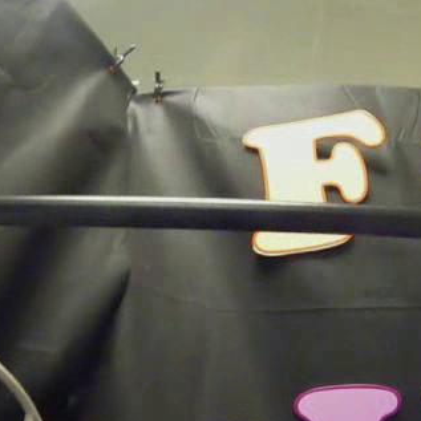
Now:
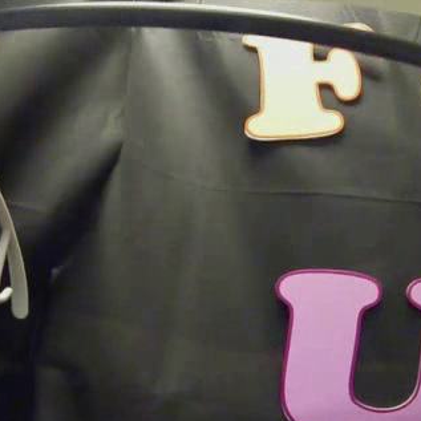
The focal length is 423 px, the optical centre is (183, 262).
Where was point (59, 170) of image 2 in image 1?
[68, 307]
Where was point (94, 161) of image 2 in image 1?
[103, 293]
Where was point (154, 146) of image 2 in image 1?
[162, 269]
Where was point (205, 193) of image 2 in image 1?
[217, 313]
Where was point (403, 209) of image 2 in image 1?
[417, 314]
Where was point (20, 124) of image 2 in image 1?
[26, 261]
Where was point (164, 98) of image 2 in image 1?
hidden
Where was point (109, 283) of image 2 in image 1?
[127, 413]
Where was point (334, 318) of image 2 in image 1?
out of view
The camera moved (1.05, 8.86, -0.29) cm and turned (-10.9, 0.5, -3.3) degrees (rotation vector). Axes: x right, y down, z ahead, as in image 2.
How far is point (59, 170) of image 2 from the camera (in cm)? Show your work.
Same point in image 1: (68, 307)
Lens distortion: too large to triangulate
Estimated depth ≈ 52.6 cm
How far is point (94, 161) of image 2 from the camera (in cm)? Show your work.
Same point in image 1: (103, 293)
Lens distortion: too large to triangulate
Estimated depth ≈ 58.5 cm
